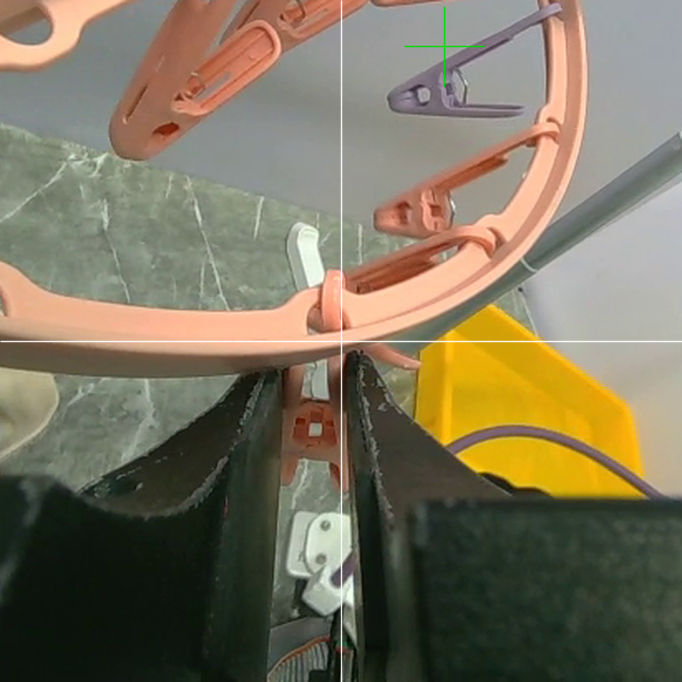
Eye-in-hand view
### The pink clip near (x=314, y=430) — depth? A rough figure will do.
15 cm.

